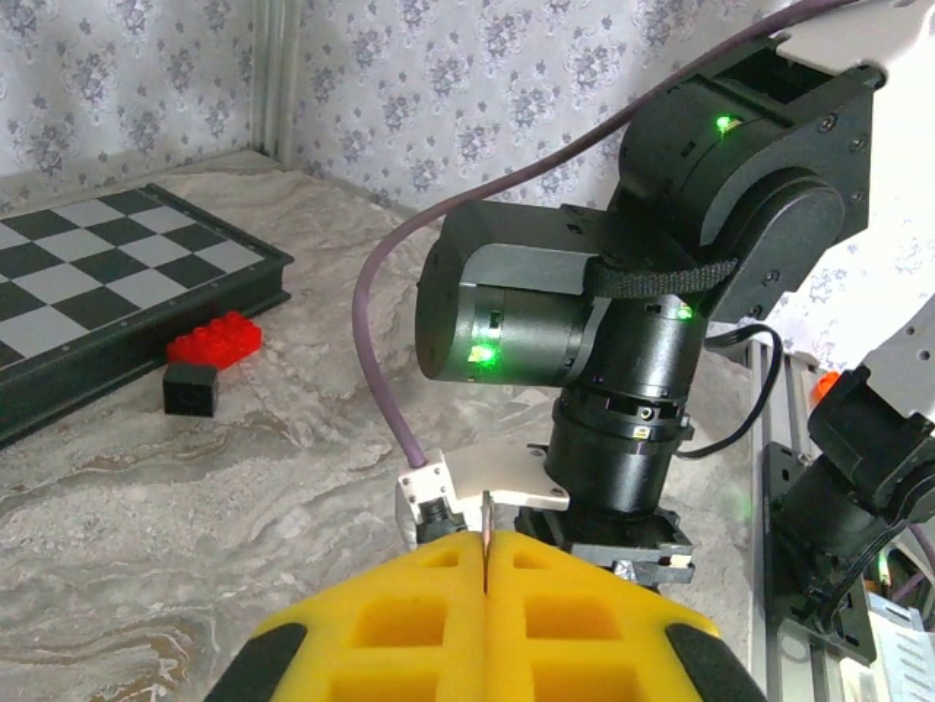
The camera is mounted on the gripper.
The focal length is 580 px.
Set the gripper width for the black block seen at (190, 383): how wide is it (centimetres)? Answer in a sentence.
The black block seen at (190, 383) is approximately 3.5 centimetres in width.
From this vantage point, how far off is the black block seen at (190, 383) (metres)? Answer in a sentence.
The black block seen at (190, 383) sits 0.377 metres from the camera.
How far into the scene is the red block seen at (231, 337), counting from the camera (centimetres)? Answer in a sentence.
From the viewpoint of this photo, the red block seen at (231, 337) is 43.7 centimetres away.
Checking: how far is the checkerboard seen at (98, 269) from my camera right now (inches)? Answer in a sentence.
Measured from the camera, the checkerboard seen at (98, 269) is 16.9 inches away.
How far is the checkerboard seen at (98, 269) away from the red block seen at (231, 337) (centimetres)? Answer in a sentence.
The checkerboard seen at (98, 269) and the red block seen at (231, 337) sit about 11.1 centimetres from each other.
